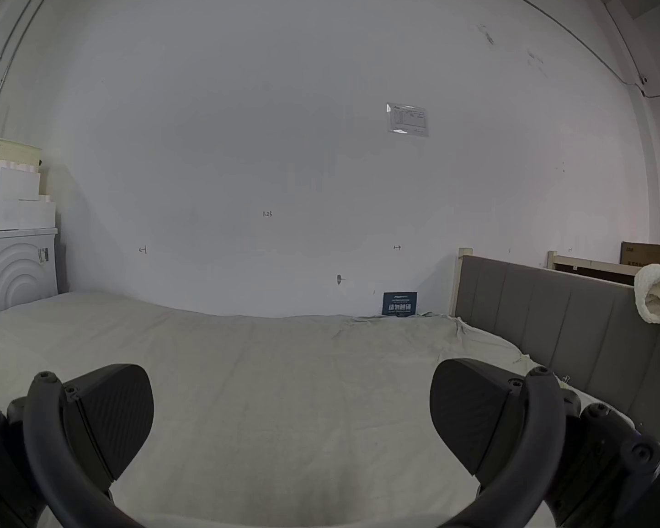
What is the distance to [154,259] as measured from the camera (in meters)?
1.067

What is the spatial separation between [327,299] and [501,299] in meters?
0.736

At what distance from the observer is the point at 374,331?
99.4 cm

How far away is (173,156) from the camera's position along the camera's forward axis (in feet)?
3.301

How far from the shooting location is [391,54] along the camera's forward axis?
105.4cm

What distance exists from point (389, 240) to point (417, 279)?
0.790 feet

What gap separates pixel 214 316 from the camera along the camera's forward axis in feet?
3.407

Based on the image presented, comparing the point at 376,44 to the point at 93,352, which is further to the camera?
the point at 376,44

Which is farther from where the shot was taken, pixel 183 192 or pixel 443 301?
pixel 443 301

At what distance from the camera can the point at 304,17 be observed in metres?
0.962

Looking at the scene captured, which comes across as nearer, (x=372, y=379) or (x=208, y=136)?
(x=372, y=379)

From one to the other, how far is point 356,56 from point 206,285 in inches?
53.83

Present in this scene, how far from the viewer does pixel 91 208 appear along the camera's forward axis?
3.216 ft

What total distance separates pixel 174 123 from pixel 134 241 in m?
0.630

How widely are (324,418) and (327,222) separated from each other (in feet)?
2.711

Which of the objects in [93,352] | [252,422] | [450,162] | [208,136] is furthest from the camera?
[450,162]

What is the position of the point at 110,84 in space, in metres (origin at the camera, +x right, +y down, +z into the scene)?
(-1.238, -1.017, 0.868)

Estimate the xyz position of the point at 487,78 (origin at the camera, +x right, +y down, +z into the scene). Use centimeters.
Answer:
(100.1, -106.1, 112.4)

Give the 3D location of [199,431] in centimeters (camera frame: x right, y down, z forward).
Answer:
(-23.6, 33.4, 39.7)

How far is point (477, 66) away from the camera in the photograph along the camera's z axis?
1108 mm

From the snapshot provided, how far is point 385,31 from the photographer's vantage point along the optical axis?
1.027 m

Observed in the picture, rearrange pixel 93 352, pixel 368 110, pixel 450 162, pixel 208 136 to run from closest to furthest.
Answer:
pixel 93 352 < pixel 208 136 < pixel 368 110 < pixel 450 162

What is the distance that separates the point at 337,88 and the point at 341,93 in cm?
3.8
